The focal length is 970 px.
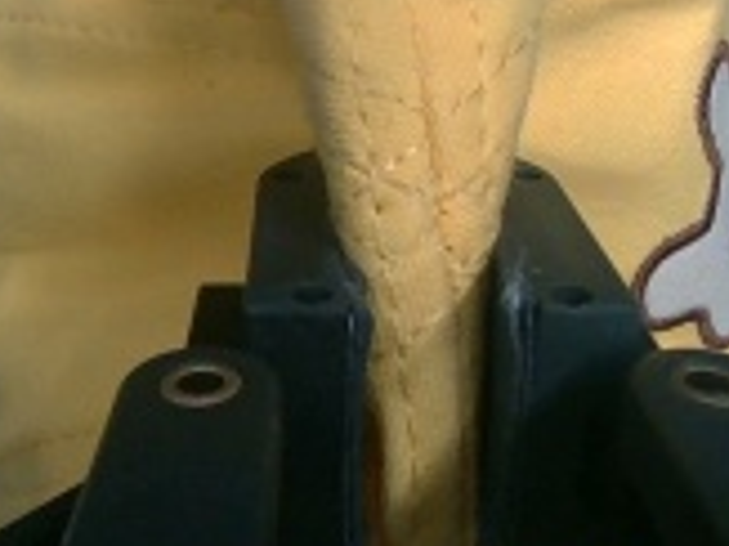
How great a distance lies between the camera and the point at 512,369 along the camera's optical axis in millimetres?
83

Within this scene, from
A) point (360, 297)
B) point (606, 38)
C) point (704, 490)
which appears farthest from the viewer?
point (606, 38)

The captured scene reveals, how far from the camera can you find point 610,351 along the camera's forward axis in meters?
0.082

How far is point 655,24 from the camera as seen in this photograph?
148 mm

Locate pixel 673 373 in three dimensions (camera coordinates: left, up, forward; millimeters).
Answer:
(-23, -8, 76)

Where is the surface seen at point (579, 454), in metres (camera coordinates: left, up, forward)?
(-0.018, -0.015, 0.084)

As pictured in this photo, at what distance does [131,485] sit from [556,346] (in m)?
0.037

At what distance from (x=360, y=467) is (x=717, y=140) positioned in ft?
0.317

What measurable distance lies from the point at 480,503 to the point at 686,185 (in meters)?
0.079

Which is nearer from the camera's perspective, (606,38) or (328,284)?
(328,284)

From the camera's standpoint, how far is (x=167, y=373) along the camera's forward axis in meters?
0.075

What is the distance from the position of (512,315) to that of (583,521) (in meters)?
0.019

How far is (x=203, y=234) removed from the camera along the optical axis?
0.488 feet

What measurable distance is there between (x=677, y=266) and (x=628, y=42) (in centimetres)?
3.5

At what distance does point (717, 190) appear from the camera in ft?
0.508

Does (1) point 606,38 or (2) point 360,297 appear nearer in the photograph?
(2) point 360,297

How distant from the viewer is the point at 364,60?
8.8 cm

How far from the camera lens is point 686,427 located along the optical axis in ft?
0.230

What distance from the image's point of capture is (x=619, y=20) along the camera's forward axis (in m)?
0.147

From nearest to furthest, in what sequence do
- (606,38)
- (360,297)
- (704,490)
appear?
1. (704,490)
2. (360,297)
3. (606,38)

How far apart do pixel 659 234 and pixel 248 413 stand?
3.80 inches

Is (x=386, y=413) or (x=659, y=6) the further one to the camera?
(x=659, y=6)

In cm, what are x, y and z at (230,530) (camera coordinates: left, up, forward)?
(0.8, -1.5, 5.9)
